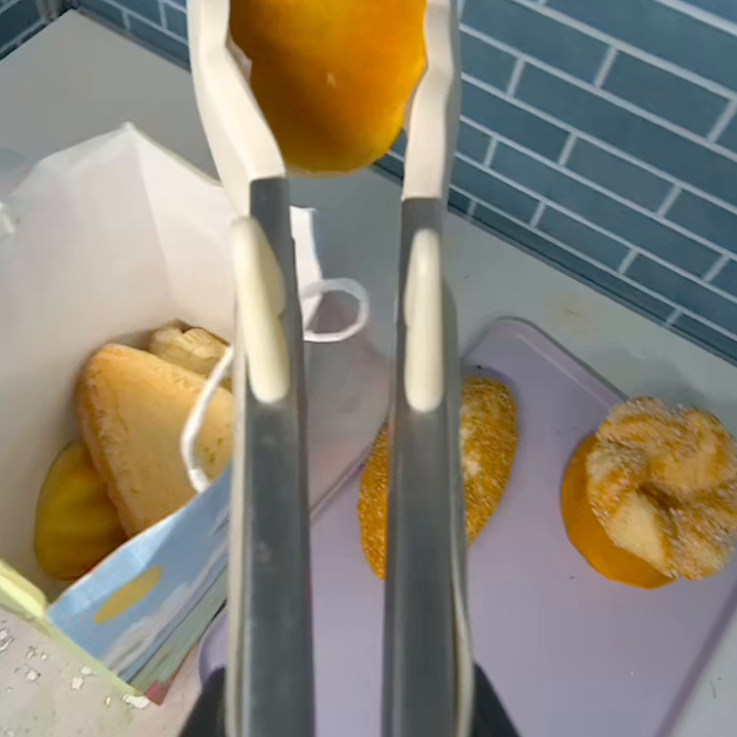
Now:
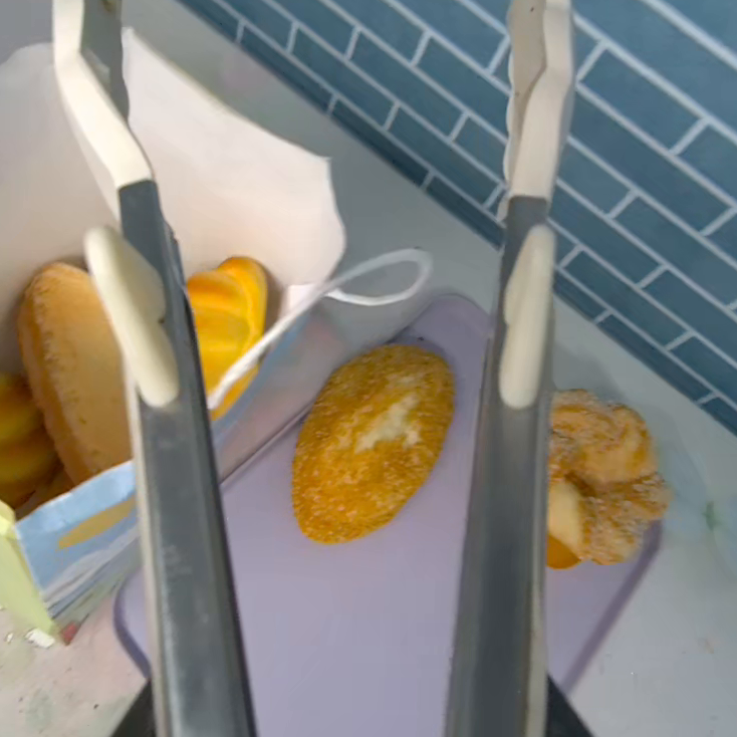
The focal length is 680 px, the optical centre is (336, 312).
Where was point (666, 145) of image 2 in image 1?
[701, 133]
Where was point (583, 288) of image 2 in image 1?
[648, 291]
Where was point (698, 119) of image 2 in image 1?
[728, 102]
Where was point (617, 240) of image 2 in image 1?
[671, 237]
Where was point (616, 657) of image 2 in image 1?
[730, 679]
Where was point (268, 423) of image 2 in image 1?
[331, 471]
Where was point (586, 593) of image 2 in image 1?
[690, 612]
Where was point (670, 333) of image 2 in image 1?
out of view
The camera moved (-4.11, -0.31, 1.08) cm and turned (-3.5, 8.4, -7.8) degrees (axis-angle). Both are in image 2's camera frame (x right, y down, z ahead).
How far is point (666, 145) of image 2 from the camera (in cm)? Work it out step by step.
Same point in image 1: (701, 133)
Lens distortion: small, but non-square pixels can throw off triangulation
Depth ≈ 52.4 cm
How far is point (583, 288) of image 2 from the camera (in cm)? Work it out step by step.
Same point in image 1: (648, 291)
Lens distortion: small
With the camera's turn undone = (648, 291) rotated by (3.5, -8.4, 7.8) degrees = (538, 285)
Shift in x = 538 − 583 = -45 px
Pixels from centre = 538 − 336 = 202 px
Depth = (focal length × move right − pixels from centre × move ahead) ÷ shift = (680 × (-4.11) − 202 × 1.08) ÷ (-45) = (-2794.8 − 218.16) ÷ (-45) = -3012.96 ÷ (-45) = 67.0 cm
